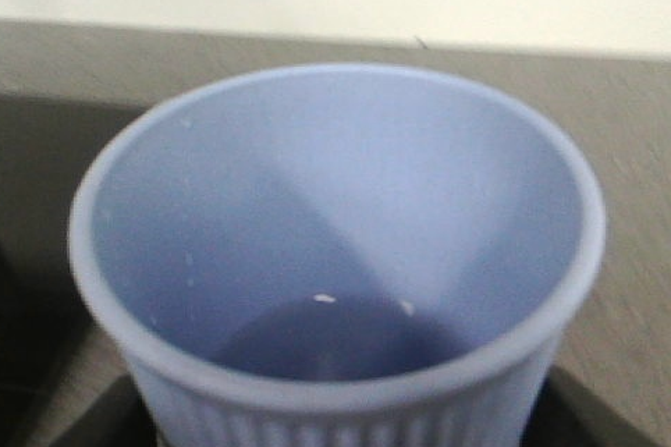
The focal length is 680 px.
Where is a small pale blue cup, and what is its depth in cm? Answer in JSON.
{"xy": [336, 263], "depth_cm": 17.3}
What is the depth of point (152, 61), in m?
0.423
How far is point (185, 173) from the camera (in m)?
0.145
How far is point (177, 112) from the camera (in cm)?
14.0
